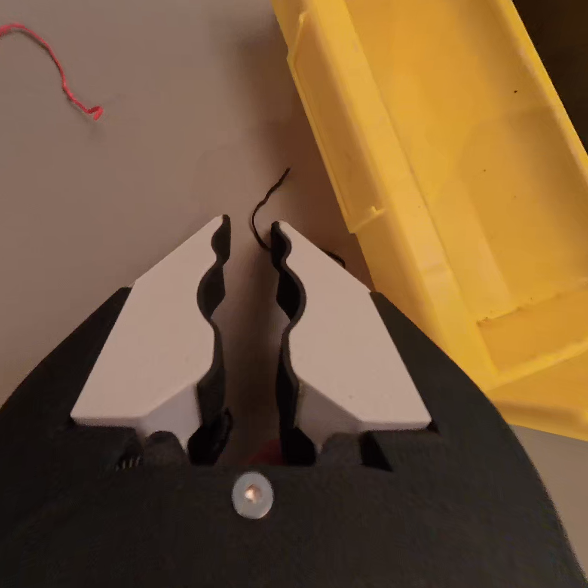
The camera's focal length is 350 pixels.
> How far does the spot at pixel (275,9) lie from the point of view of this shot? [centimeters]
13.7 centimeters.
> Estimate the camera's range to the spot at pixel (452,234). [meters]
0.177 meters.
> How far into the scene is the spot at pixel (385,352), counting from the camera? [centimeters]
8.2 centimeters.
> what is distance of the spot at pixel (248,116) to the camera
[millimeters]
157 millimeters.
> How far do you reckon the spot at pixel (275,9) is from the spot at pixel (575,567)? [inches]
7.2 inches.
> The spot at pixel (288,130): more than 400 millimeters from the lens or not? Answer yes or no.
No.
